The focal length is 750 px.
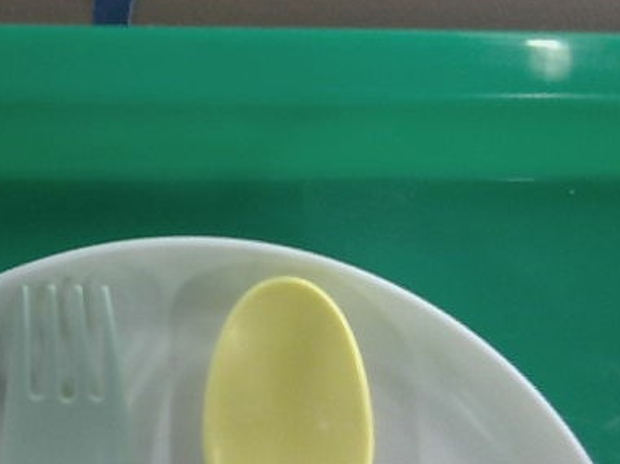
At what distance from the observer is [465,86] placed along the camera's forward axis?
145mm

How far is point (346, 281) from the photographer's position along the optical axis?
0.519 feet

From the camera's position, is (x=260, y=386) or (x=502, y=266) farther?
(x=502, y=266)

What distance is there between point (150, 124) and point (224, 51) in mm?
23

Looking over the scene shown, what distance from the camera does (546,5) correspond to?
0.190m

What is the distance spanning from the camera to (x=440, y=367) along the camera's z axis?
6.41 inches

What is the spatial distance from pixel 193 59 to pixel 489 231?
0.269 feet

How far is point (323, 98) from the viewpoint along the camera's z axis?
14.2 centimetres

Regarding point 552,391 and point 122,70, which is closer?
point 122,70

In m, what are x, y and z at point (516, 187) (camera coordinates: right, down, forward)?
(0.048, -0.011, 0.182)

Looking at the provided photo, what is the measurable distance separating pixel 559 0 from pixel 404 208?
0.066 m

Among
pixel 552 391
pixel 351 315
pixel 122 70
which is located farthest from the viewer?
pixel 552 391

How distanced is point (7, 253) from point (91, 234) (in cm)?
1.9

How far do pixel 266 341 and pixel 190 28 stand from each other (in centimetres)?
6.3

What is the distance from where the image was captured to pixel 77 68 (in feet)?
0.438

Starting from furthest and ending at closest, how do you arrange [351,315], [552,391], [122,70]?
[552,391] > [351,315] > [122,70]

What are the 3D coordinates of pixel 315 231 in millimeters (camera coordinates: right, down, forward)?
(1, 0, 173)

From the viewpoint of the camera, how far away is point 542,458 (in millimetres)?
164

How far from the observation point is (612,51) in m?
0.150

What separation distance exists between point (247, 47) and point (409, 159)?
0.162 feet

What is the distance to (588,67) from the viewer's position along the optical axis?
0.149 meters

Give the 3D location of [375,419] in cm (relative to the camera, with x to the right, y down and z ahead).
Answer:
(1.4, 3.9, 16.2)
